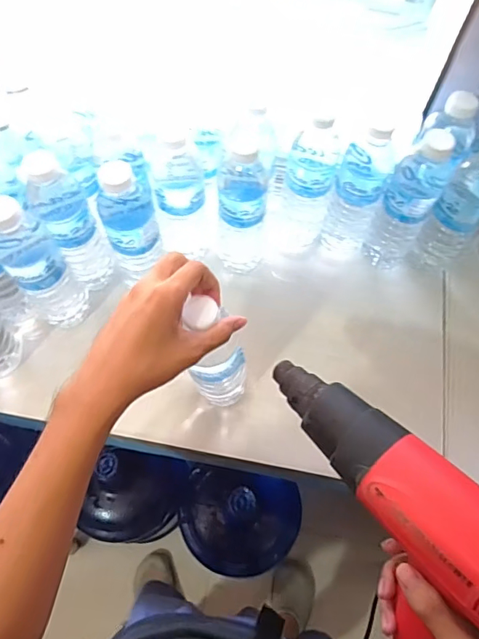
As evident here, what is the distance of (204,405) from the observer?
567 mm

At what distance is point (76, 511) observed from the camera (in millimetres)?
338

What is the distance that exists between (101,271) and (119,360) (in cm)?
30.0

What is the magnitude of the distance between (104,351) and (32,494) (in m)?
0.11

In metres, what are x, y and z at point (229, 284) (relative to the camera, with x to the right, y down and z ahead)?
(-0.013, -0.048, 0.642)

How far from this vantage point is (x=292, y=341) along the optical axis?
60.8cm

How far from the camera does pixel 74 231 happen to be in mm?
518

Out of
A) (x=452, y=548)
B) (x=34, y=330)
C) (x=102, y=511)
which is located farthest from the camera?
(x=102, y=511)

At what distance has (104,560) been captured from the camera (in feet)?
4.01

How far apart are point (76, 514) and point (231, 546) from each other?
681 millimetres

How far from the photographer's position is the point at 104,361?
34.3 cm

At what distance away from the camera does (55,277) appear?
50.9 centimetres

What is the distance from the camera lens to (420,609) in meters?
0.32

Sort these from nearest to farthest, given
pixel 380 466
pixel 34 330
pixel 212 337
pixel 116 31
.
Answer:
pixel 380 466 < pixel 212 337 < pixel 34 330 < pixel 116 31

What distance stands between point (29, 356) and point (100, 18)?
0.48 m

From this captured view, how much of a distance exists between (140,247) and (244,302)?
0.570 ft

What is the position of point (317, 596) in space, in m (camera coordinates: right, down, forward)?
(0.200, 0.704, 1.200)

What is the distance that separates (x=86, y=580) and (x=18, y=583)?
1054 mm

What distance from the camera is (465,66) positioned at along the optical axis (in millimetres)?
514

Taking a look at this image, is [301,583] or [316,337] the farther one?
[301,583]

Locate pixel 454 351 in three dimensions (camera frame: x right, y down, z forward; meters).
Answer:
(0.276, 0.041, 0.607)

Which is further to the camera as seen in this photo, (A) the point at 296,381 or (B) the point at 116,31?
(B) the point at 116,31
